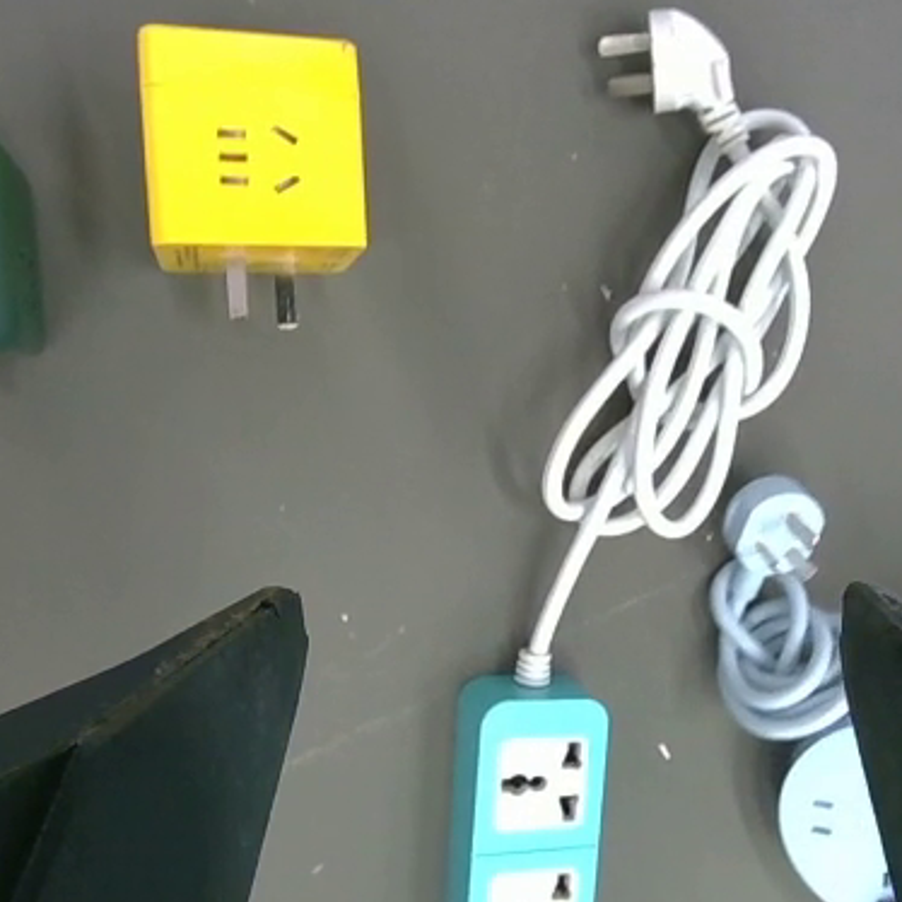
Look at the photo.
If you stood in front of the camera looking at it, would the yellow cube adapter seen at (252,145) be on your right?

yes

From the camera's view, is it false that the yellow cube adapter seen at (252,145) is to the left of the gripper?

no

